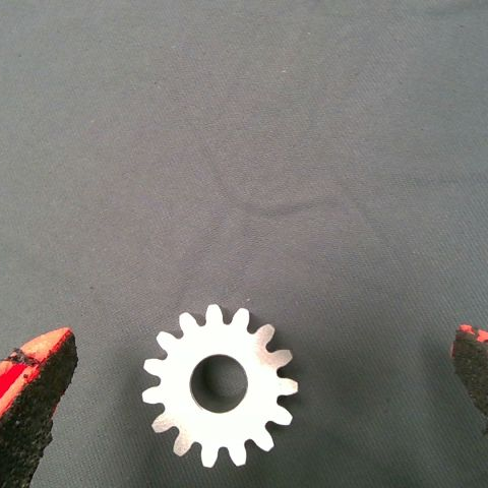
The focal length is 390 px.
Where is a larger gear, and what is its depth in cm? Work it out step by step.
Pixel: (229, 429)
Edges: (215, 460), (224, 323)
Size in the image = √((224 - 215)² + (460 - 323)²) = 137 px
Real size ≈ 3.6 cm
Distance from the camera = focal length · real size / size in the image = 390 · 3.6 / 137 = 10.2 cm
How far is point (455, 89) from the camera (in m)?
0.143
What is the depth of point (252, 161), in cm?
14.4
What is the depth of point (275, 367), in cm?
10.5
